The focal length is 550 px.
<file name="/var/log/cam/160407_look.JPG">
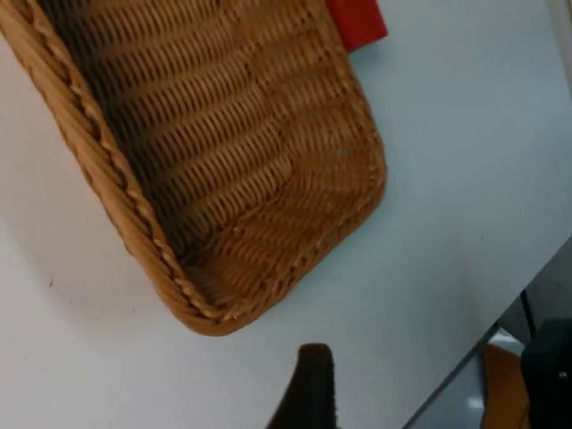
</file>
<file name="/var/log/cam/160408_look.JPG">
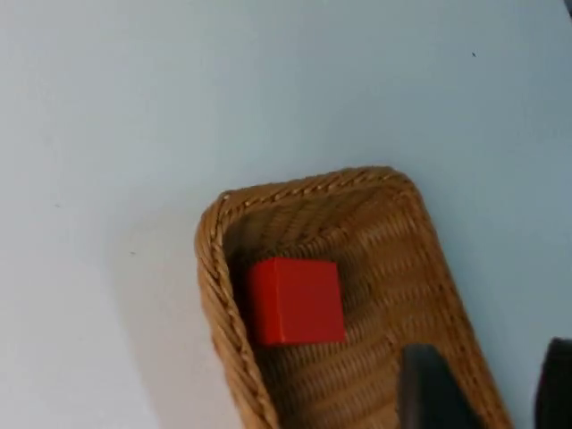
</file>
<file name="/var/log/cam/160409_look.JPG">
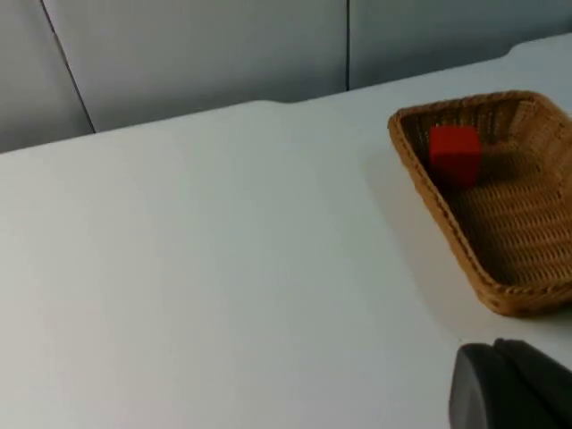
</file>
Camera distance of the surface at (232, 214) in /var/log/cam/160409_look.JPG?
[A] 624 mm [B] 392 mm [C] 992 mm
A
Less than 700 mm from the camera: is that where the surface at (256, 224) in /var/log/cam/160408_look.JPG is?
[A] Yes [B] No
A
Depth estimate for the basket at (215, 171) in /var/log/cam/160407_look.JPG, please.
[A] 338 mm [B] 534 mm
A
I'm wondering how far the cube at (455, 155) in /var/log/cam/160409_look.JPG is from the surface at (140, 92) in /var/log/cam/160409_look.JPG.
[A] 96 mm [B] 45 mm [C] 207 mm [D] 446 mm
D
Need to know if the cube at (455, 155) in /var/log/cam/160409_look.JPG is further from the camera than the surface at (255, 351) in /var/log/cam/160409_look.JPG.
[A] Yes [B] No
A
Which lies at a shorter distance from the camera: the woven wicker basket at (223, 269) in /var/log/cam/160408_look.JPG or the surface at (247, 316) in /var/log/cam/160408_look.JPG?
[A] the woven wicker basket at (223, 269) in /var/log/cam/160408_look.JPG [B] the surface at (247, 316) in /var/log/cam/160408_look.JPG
A
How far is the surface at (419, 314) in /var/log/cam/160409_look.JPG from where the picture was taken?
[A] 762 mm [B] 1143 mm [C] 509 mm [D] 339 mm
C
